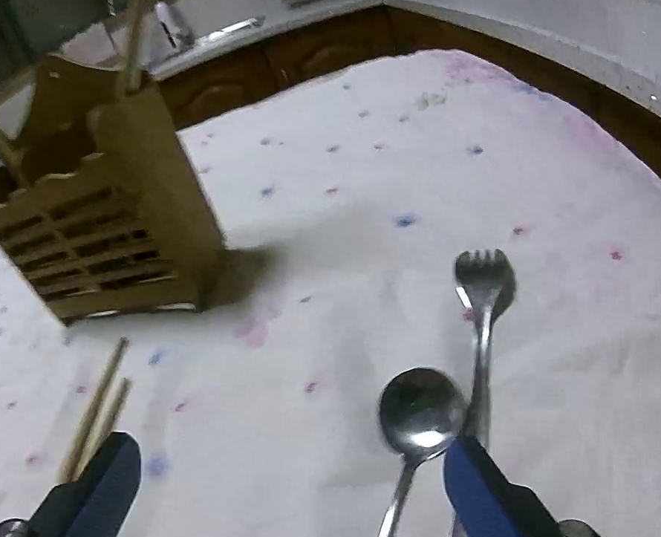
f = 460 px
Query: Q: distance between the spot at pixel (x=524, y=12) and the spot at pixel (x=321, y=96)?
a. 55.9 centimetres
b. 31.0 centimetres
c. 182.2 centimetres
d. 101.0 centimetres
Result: b
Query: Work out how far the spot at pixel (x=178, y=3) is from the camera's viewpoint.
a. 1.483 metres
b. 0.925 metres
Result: a
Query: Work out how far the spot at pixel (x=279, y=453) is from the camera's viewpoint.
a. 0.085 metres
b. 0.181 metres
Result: b
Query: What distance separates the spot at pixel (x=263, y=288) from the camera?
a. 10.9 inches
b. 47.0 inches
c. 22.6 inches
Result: a
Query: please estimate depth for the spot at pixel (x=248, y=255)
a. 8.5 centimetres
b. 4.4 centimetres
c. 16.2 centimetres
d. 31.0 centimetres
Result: d
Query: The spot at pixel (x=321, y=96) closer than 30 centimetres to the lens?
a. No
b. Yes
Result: a
